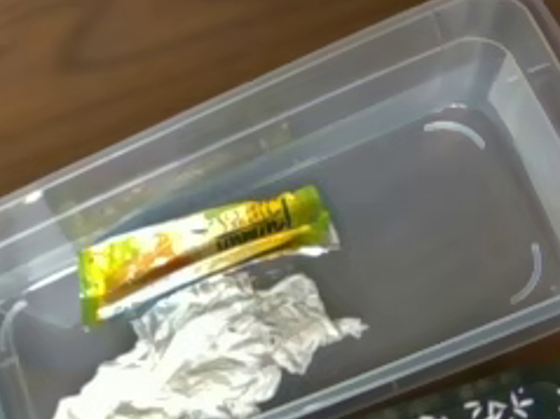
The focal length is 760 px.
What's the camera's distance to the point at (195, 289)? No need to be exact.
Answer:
around 0.38 m
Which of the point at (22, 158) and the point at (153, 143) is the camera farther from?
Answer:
the point at (22, 158)
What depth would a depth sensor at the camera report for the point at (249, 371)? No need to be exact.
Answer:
around 0.37 m
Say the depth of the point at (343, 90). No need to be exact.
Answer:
around 0.38 m
